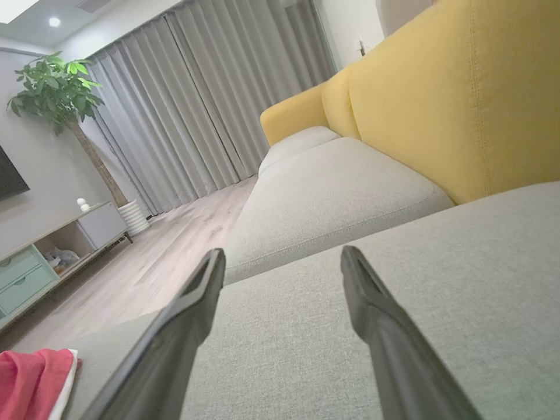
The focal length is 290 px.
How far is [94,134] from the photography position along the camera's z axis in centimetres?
358.0

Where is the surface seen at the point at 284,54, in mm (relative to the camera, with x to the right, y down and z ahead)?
(49, -1749, 3378)

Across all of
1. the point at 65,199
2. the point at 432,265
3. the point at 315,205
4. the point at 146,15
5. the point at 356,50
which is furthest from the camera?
the point at 146,15

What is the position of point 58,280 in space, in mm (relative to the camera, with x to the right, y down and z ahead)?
(-1650, 526, 2069)

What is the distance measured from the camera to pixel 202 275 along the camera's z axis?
93 millimetres

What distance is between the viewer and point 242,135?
12.041 ft

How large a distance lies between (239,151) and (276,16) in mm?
1521

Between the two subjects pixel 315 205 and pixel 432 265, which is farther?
pixel 315 205

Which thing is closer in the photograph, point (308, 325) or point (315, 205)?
point (308, 325)

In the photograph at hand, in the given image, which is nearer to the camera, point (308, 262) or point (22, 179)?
point (308, 262)

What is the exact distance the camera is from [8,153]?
243.5 centimetres

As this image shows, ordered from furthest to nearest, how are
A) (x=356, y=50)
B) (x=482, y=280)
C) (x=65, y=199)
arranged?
(x=65, y=199) > (x=356, y=50) > (x=482, y=280)

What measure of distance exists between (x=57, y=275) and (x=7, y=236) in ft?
1.796

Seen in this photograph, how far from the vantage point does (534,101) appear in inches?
18.39

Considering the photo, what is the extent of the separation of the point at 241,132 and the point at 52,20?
2.184 m

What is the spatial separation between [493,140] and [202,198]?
356.4cm

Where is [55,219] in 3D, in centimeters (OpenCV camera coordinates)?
(-208.9, 8.8, 263.2)

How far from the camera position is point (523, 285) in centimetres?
24.9

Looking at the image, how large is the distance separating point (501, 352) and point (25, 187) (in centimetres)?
318.5

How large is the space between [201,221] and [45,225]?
137.5cm

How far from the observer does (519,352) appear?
197 mm

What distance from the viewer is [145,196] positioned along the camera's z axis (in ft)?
12.960

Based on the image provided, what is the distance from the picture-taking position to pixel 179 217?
320.8 centimetres
